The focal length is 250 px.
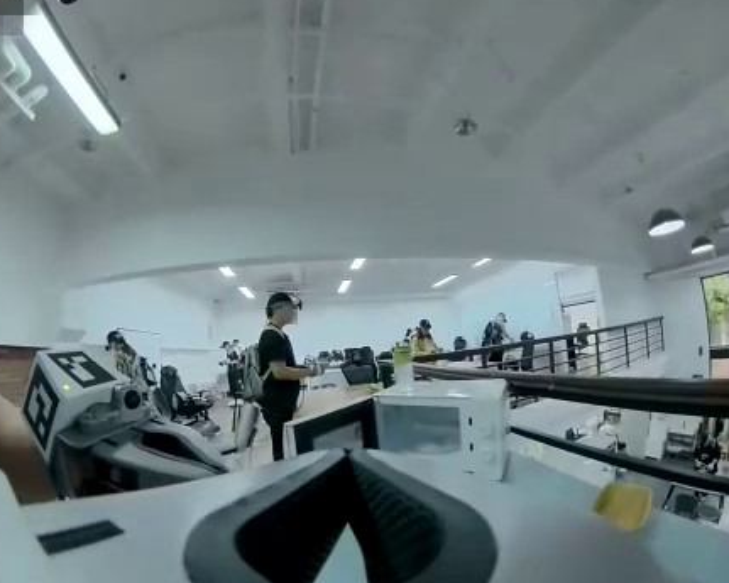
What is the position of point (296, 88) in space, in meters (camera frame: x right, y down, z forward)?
(-0.548, -1.733, 1.859)

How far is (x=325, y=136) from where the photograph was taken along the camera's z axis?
2.64 meters

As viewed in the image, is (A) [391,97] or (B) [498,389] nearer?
(B) [498,389]

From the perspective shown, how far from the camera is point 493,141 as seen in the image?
292.1cm

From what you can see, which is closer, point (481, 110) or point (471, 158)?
point (481, 110)

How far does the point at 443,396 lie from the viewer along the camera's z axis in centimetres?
69.6

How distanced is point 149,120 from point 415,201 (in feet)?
9.28

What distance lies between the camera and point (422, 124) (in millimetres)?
2617

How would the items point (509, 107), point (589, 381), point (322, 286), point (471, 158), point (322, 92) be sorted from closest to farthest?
point (589, 381) → point (322, 92) → point (509, 107) → point (471, 158) → point (322, 286)

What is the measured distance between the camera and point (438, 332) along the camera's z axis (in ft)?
18.51

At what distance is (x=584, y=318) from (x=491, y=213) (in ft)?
10.86

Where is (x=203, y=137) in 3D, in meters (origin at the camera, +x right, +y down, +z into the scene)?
(-1.609, -1.618, 2.181)

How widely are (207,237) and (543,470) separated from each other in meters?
2.95

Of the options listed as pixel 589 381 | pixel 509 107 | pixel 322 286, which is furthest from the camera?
pixel 322 286

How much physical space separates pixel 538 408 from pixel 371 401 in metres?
3.25

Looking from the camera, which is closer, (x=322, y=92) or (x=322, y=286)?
(x=322, y=92)

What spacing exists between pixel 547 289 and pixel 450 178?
148.98 inches

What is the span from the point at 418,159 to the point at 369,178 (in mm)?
699

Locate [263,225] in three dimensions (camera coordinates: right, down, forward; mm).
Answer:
(-1012, -679, 2453)

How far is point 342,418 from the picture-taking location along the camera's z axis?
688 mm

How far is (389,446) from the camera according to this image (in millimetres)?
797

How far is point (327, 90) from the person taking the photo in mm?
2025

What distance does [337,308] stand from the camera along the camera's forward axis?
528.0 centimetres
